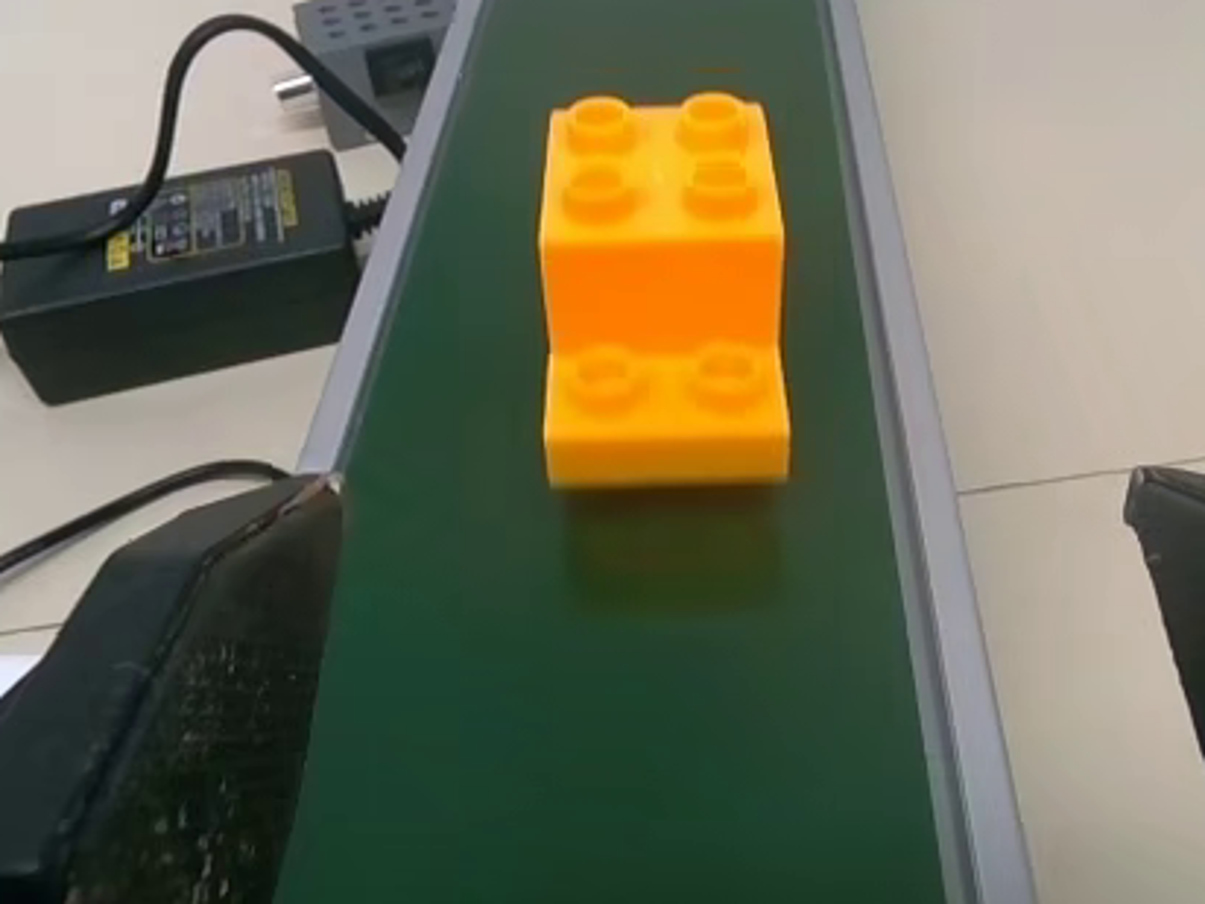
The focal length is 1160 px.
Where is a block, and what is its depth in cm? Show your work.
Position in the image: (662, 285)
Endpoints: (658, 107), (668, 485)
Size in the image = sqrt((668 - 658)**2 + (485 - 107)**2) = 378 px
True size ~ 5.4 cm
Distance from the camera = focal length * true size / size in the image = 1160 * 5.4 / 378 = 16.6 cm
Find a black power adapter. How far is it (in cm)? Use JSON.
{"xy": [182, 270], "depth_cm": 29.4}
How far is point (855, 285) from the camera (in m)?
0.197
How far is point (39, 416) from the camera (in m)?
0.302
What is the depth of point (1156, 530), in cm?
9.6
